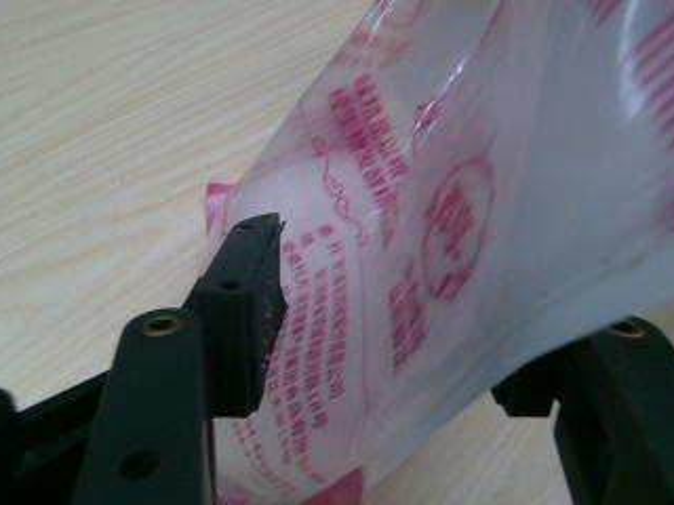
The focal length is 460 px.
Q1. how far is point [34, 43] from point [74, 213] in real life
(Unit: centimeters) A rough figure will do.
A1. Best guess: 15 centimeters.

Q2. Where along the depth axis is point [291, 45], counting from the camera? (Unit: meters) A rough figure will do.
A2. It's roughly 0.30 meters from the lens.

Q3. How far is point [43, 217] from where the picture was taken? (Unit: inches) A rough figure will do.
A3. About 8 inches from the camera.

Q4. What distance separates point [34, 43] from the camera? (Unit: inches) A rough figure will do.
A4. I'd estimate 11 inches.

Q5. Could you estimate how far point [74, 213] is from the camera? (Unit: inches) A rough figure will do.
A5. Estimated at 8 inches.

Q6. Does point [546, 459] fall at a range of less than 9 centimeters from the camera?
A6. no

